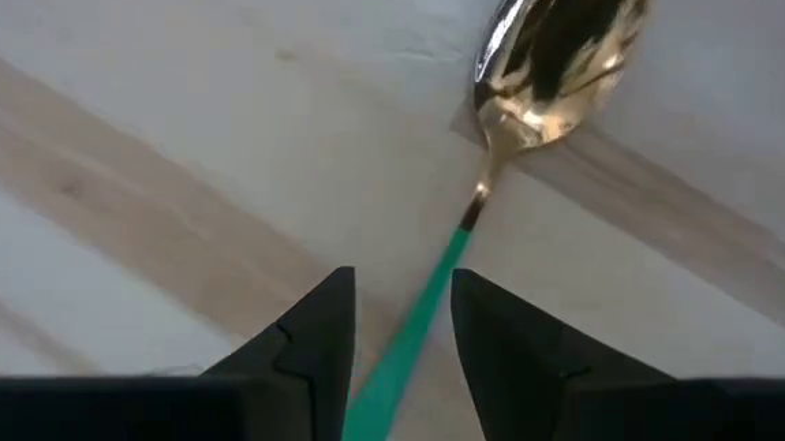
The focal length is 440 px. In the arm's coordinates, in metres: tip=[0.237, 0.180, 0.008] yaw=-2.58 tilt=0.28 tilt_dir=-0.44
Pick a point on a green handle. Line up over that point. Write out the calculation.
Green handle: pixel (419, 320)
Spot straight below the gripper: (409, 267)
Gap right in the picture ≈ 0.003 m
Gap up in the picture ≈ -0.015 m
Picture right, in the arm's axes = (cos(yaw), sin(yaw)) = (cos(-2.58), sin(-2.58)) = (-0.846, -0.533)
Picture up, in the arm's axes = (-sin(yaw), cos(yaw)) = (0.533, -0.846)
Move = gap right × picture right + gap up × picture up = 0.003 × (-0.846, -0.533) + (-0.015) × (0.533, -0.846) = (-0.011, 0.011) m
Goal = tip + move = (0.237, 0.180) + (-0.011, 0.011) = (0.226, 0.191) m
Distance to move = √((-0.011)² + 0.011²) = 0.016 m
Lined up already (within 0.02 m)? 0.016 < 0.02, so yes
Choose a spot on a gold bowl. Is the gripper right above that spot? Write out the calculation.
Gold bowl: pixel (560, 44)
Spot straight below the gripper: (409, 267)
Gap right in the picture ≈ 0.037 m
Gap up in the picture ≈ 0.061 m
Picture right, in the arm's axes = (cos(yaw), sin(yaw)) = (cos(-2.58), sin(-2.58)) = (-0.846, -0.533)
Picture up, in the arm's axes = (-sin(yaw), cos(yaw)) = (0.533, -0.846)
Move = gap right × picture right + gap up × picture up = 0.037 × (-0.846, -0.533) + 0.061 × (0.533, -0.846) = (0.001, -0.071) m
Goal = tip + move = (0.237, 0.180) + (0.001, -0.071) = (0.238, 0.109) m
Distance to move = √(0.001² + (-0.071)²) = 0.071 m
Lined up (within 0.02 m)? 0.071 ≥ 0.02, so no
